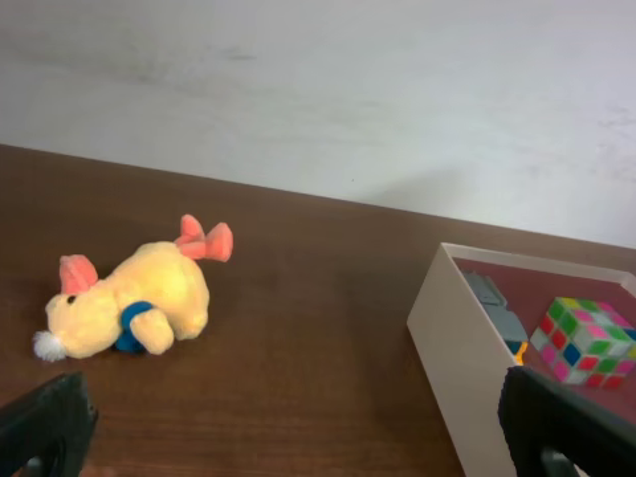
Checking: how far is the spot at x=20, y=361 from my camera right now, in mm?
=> 280
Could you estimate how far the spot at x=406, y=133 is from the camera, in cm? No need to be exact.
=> 60
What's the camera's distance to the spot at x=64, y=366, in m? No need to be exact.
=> 0.28
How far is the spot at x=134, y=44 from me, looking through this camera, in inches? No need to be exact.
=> 20
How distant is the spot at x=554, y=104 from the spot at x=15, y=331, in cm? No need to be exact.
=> 67
